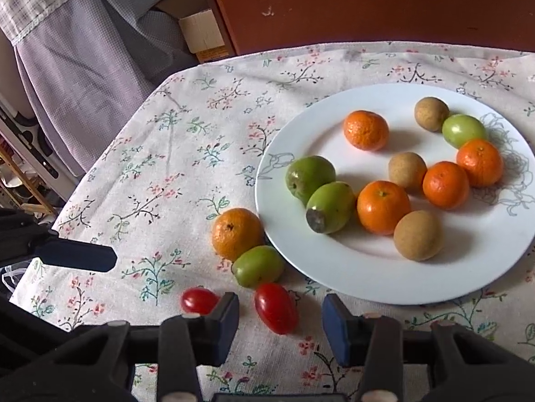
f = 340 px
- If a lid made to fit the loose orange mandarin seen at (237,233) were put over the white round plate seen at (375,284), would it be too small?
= yes
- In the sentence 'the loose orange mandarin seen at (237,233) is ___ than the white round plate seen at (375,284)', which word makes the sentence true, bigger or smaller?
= smaller
